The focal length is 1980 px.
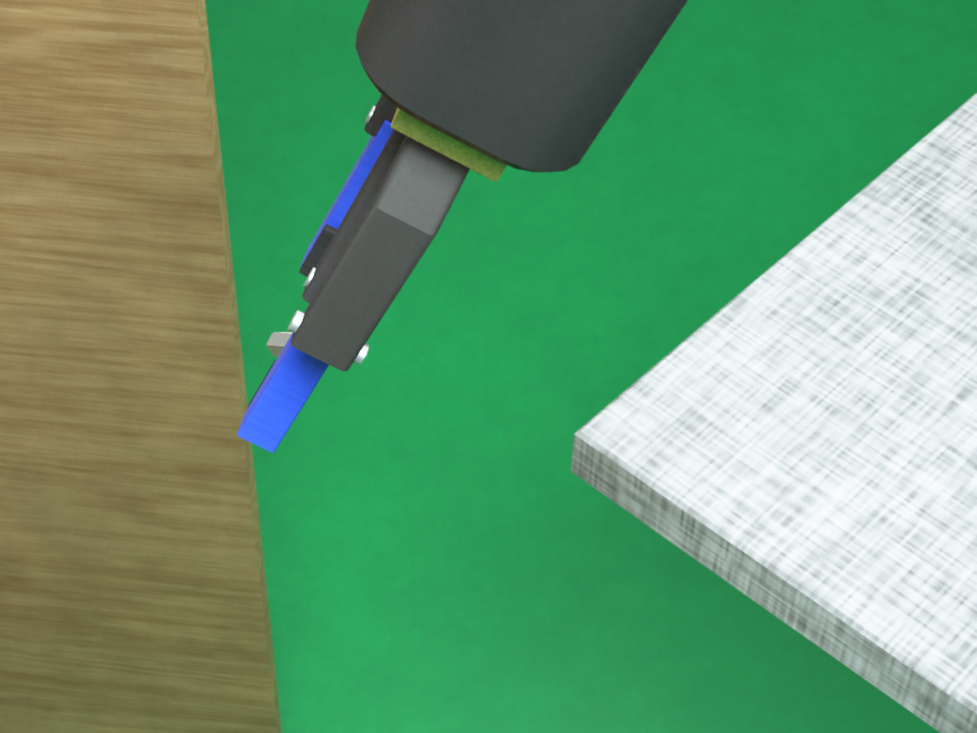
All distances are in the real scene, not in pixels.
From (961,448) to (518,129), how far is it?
1.835ft

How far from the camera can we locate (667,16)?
342 millimetres

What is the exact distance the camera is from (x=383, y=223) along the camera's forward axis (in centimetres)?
37.4

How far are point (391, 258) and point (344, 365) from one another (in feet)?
0.103

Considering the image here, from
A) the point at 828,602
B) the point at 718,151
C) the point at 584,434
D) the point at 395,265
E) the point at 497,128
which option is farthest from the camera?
the point at 718,151

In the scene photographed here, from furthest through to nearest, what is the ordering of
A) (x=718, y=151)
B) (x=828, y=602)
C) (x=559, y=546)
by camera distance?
(x=718, y=151), (x=559, y=546), (x=828, y=602)

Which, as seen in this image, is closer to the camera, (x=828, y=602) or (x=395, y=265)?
(x=395, y=265)

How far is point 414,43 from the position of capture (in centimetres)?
34.8

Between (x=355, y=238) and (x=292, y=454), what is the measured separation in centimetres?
138.4

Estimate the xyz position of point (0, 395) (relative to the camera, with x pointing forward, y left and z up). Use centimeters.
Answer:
(110.6, 27.3, -1.6)

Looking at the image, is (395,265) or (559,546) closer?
(395,265)

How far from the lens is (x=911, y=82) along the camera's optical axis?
211.5 centimetres

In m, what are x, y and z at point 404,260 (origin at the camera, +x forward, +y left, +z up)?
(0.379, 0.016, 0.020)

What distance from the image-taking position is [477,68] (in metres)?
0.347

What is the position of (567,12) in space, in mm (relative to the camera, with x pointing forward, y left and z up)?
(338, -13, 60)

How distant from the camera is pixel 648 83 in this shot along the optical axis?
2.104 metres

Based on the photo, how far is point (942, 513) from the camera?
33.22 inches

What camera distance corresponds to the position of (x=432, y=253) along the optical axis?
1925mm

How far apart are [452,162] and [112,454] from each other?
796 mm

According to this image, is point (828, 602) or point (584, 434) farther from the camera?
point (584, 434)

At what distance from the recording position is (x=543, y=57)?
1.128 feet

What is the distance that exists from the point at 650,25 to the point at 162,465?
0.831 metres

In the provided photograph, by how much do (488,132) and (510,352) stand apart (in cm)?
148.4
